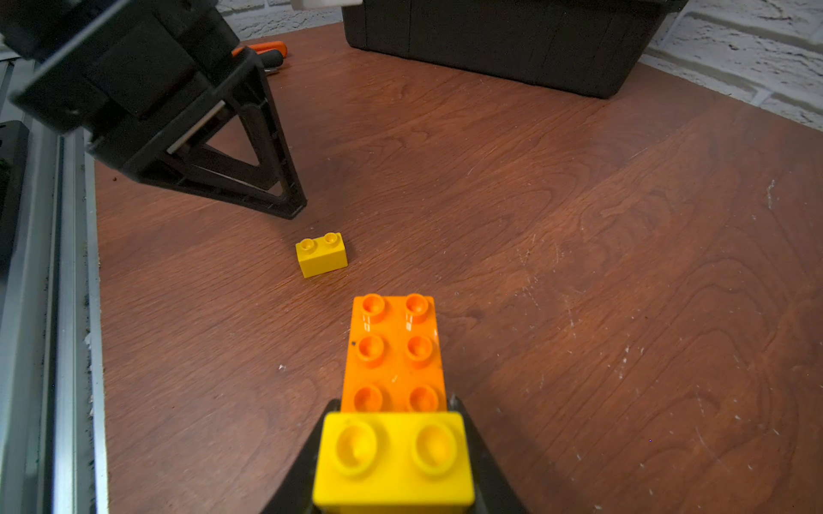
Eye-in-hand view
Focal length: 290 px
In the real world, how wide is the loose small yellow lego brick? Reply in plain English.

roughly 0.030 metres

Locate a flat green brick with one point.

I can't see the flat green brick here.

